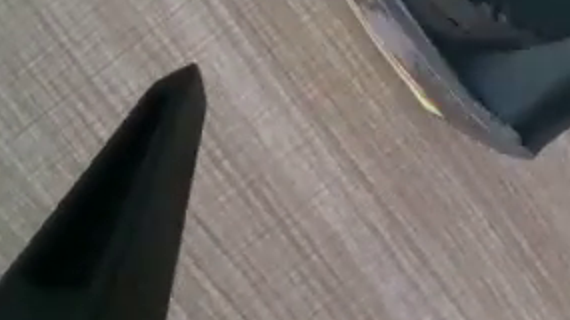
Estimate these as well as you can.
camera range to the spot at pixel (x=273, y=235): 19.3 centimeters
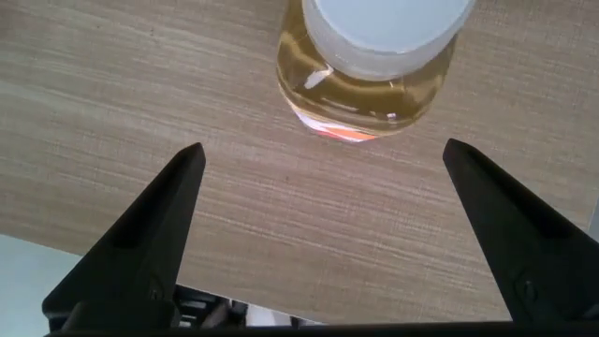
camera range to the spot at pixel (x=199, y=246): 24.1 centimeters
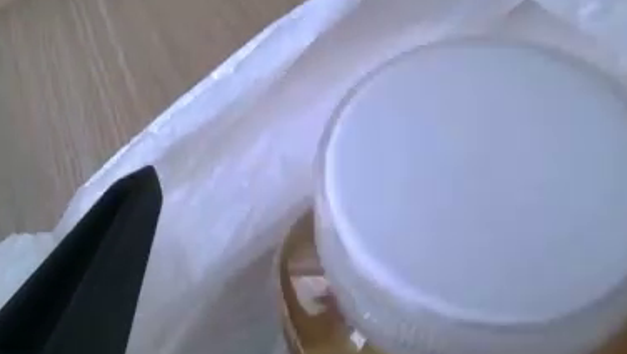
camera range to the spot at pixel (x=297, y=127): 20.4 centimeters
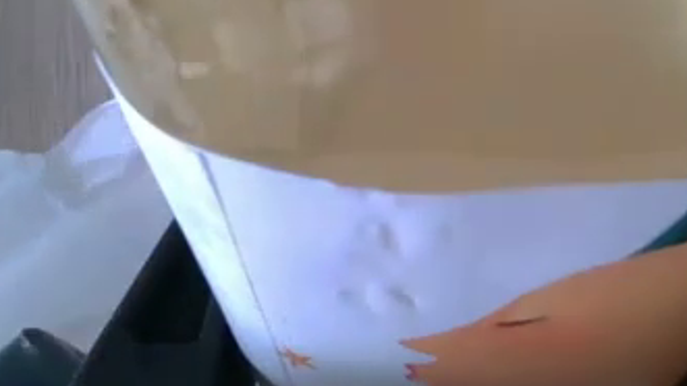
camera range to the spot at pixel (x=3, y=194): 20.3 centimeters
